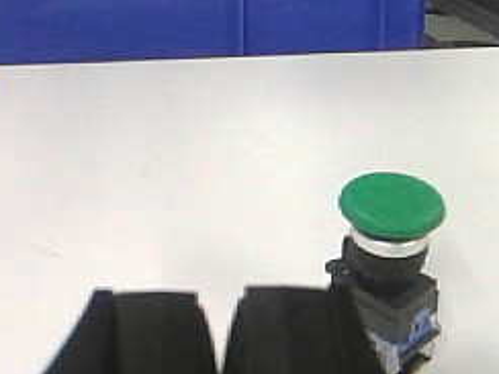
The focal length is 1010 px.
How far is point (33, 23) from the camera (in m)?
0.675
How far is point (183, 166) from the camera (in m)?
0.513
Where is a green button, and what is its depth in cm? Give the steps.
Location: (387, 205)
Edge pixels: (340, 206), (444, 206)
Size in pixels = 444 - 340 = 104 px
Physical size: about 3.6 cm
Depth = focal length * physical size / size in pixels = 1010 * 3.6 / 104 = 35.0 cm
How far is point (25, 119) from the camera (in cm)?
55.6
